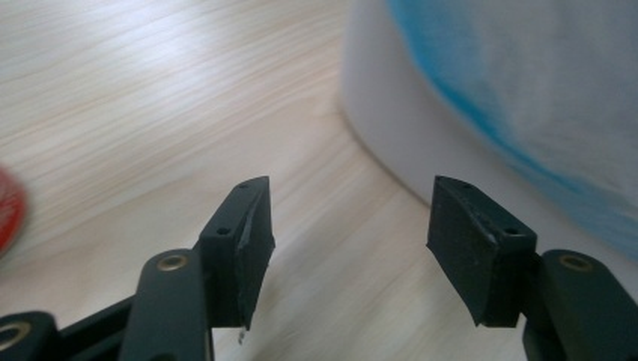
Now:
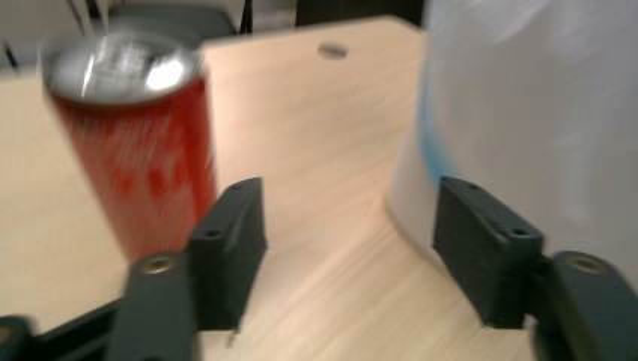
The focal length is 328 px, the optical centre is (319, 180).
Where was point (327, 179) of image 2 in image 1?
[244, 81]
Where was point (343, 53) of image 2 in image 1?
out of view
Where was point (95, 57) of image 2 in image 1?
out of view
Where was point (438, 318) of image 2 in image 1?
[415, 299]
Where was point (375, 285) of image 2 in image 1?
[308, 251]
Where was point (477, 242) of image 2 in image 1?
on the gripper
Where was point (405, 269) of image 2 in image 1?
[363, 220]
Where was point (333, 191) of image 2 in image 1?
[252, 100]
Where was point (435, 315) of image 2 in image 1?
[410, 295]
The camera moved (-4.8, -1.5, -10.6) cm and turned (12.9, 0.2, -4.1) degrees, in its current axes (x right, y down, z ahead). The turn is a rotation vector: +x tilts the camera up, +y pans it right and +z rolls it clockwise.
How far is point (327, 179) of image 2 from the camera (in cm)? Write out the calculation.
In image 1: (244, 81)
Lens distortion: small
Corrected for the turn = (244, 81) rotated by (-12.9, -0.2, 4.1) degrees = (250, 153)
Parallax in x = 250 - 327 = -77 px
Pixels from centre = 250 - 319 = -69 px
Depth = (focal length * move right - pixels from centre * move ahead) / parallax = (328 * (-4.8) - (-69) * (-10.6)) / (-77) = (-1574.4 - 731.4) / (-77) = -2305.8 / (-77) = 29.9 cm
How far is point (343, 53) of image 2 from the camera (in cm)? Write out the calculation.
In image 1: out of view, so can't triangulate
Depth by eye: about 49.9 cm
